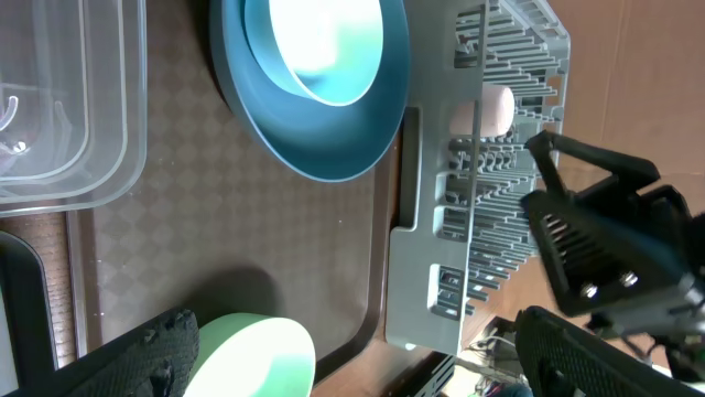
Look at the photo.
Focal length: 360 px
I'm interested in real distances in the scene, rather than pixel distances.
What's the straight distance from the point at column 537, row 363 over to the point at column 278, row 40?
21.2 centimeters

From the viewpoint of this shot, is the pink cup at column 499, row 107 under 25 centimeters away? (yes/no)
No

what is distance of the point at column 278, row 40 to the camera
Roughly 21.9 centimeters from the viewpoint.

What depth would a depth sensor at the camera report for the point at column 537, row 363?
Roughly 8.6 centimeters from the viewpoint.

